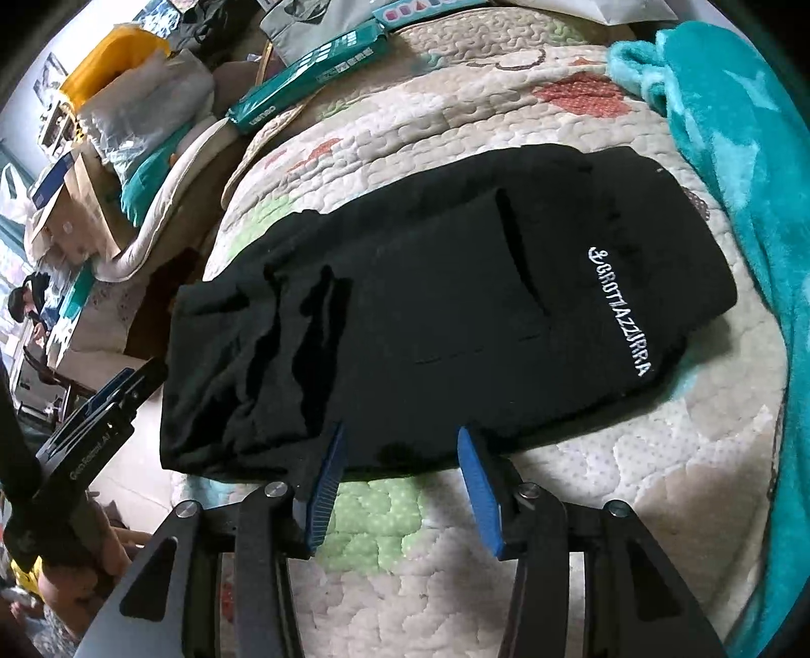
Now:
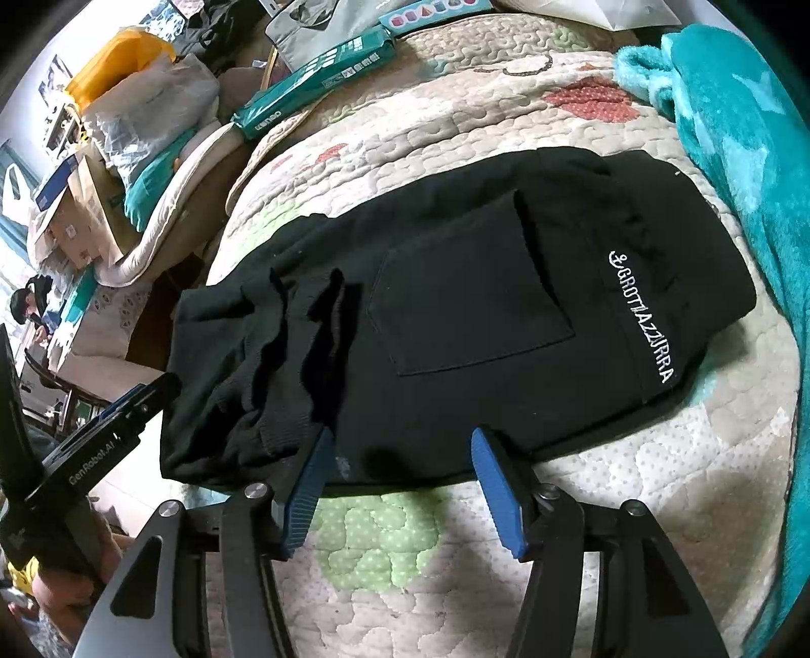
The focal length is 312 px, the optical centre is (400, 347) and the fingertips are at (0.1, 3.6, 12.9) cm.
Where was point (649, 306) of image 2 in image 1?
[628, 301]
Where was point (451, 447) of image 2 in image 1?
[437, 436]
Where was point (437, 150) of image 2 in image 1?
[427, 146]
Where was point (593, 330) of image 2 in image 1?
[571, 324]
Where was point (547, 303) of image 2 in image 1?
[527, 298]
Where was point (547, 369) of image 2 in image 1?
[524, 361]
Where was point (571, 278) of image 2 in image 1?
[551, 273]
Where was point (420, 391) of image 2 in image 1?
[405, 381]
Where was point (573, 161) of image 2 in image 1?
[555, 159]
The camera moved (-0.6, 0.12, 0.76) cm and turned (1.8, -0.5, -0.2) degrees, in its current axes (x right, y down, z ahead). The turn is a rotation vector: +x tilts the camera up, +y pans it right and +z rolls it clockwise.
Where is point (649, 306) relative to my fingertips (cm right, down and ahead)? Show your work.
Same point in image 1: (628, 301)
Lens distortion: too large to triangulate
Depth ≈ 10.0 cm
Right of the camera ≈ 10.6 cm
Down from the camera ≈ -1.7 cm
Offset = (right, down, depth) - fingertips = (10.6, -1.7, 10.0) - (0.1, 3.6, 12.9) = (10.5, -5.3, -2.9) cm
Between the fingers? no
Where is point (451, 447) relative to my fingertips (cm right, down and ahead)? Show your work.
Same point in image 1: (437, 436)
Lens distortion: too large to triangulate
Depth ≈ 12.7 cm
Right of the camera ≈ 2.2 cm
Down from the camera ≈ 4.2 cm
Offset = (right, down, depth) - fingertips = (2.2, 4.2, 12.7) - (0.1, 3.6, 12.9) = (2.1, 0.6, -0.2) cm
Between the fingers? maybe
